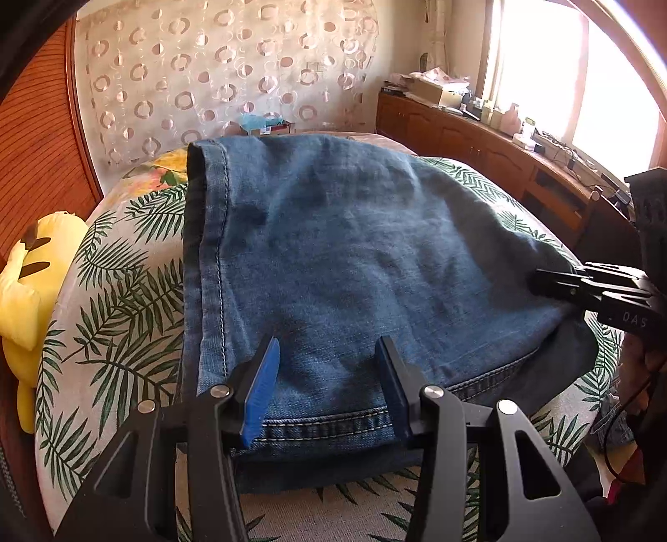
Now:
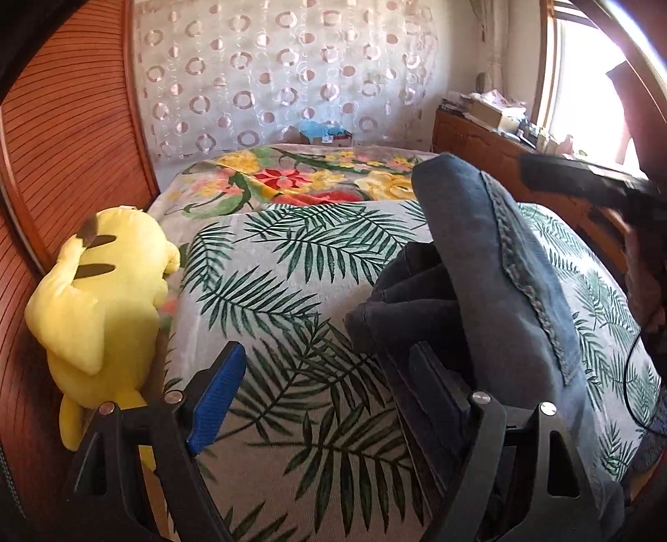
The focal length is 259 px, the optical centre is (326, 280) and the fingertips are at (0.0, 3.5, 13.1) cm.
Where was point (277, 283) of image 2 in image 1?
[127, 247]
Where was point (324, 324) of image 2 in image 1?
[144, 272]
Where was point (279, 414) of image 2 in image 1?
[97, 339]
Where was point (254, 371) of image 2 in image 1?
[93, 310]
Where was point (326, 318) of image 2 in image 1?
[147, 268]
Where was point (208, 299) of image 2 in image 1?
[84, 266]
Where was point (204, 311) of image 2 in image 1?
[80, 274]
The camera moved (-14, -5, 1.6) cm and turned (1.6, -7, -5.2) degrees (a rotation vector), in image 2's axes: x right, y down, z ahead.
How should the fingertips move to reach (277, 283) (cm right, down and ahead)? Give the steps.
Same point in image 1: (127, 247)
Lens distortion: too large to triangulate
Estimated depth ≈ 22.8 cm
Right of the camera = (x − centre x) × depth / focal length = (277 − 326) × 22.8 / 259 = -4.3 cm
Down from the camera = (y − centre y) × depth / focal length = (283 − 280) × 22.8 / 259 = 0.3 cm
From the fingertips = (right, down, depth) − fingertips = (-4.3, 0.3, 22.8) − (0.0, 3.5, 13.1) = (-4.3, -3.2, 9.7) cm
Is that point where the fingertips would close? no
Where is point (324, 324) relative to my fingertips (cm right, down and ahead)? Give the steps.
Same point in image 1: (144, 272)
Lens distortion: too large to triangulate
Estimated depth ≈ 20.0 cm
Right of the camera = (x − centre x) × depth / focal length = (324 − 326) × 20.0 / 259 = -0.2 cm
Down from the camera = (y − centre y) × depth / focal length = (324 − 280) × 20.0 / 259 = 3.4 cm
From the fingertips = (right, down, depth) − fingertips = (-0.2, 3.4, 20.0) − (0.0, 3.5, 13.1) = (-0.2, -0.1, 6.9) cm
Is that point where the fingertips would close? no
